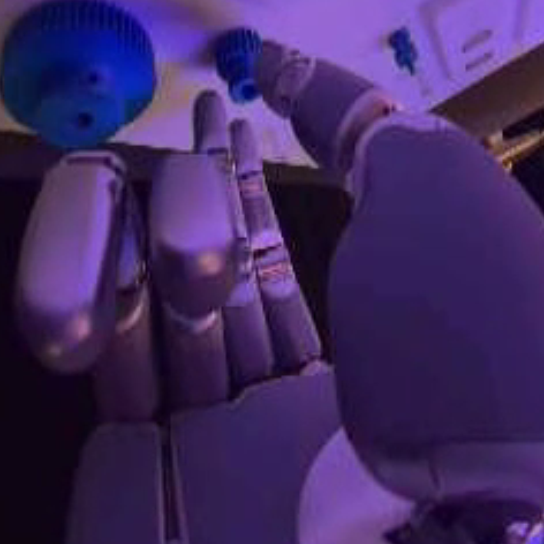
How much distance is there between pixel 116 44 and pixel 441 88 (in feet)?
0.846

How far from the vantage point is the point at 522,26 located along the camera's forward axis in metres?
0.147

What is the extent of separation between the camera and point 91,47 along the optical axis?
8.3cm

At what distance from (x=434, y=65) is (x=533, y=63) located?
177mm

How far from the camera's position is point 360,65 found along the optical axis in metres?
0.165

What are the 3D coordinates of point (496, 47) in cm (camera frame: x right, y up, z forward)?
(17.0, 13.3, 16.7)

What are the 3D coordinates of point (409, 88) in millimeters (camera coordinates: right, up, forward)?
(107, 115, 210)

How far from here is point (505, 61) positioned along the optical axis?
0.200 m

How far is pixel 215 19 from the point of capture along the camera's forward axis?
106 mm

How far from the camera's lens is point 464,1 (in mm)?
112

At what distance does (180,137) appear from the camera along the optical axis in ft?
0.599

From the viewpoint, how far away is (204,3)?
96 millimetres

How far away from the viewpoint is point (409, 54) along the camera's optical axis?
14.1 centimetres

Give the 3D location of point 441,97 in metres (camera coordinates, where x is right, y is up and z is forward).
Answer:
(0.164, 0.133, 0.250)

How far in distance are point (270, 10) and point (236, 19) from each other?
1.5cm
